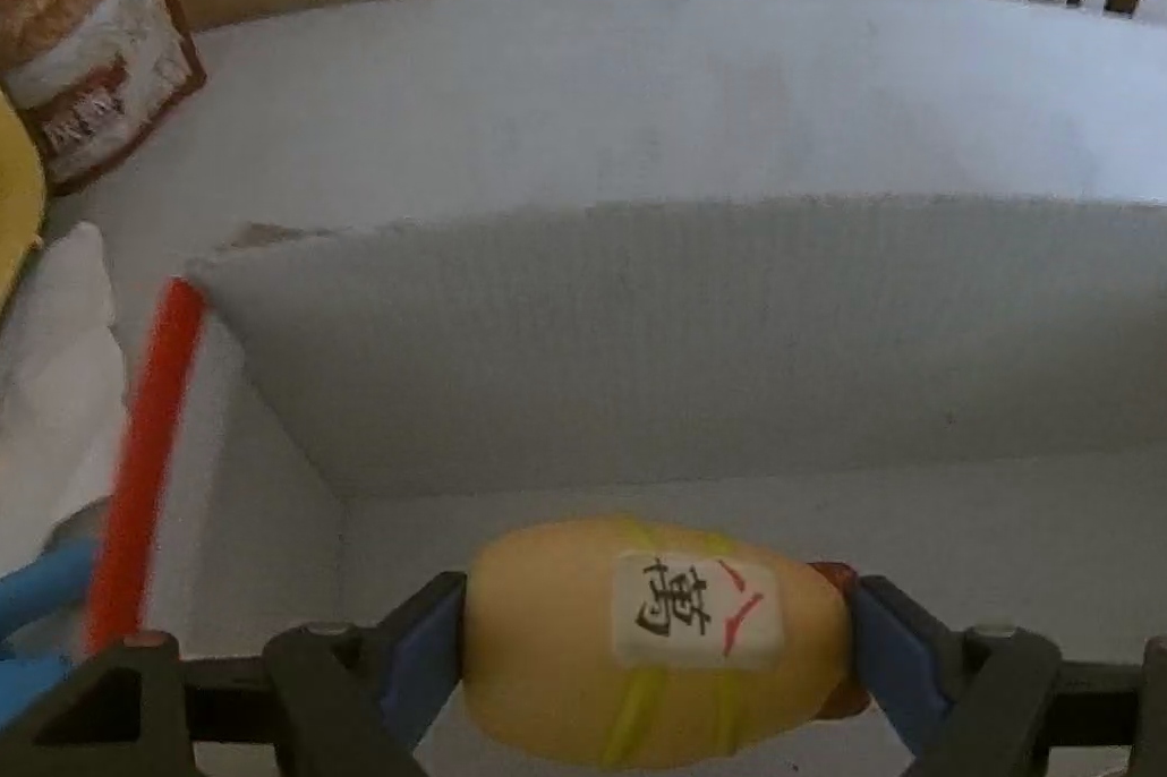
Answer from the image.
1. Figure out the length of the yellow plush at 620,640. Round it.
Lengthwise, the yellow plush at 620,640 comes in at around 6cm.
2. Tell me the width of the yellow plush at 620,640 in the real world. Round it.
The estimated width of the yellow plush at 620,640 is 4cm.
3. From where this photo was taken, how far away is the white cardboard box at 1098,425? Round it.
The white cardboard box at 1098,425 lies at roughly 24cm from the camera.
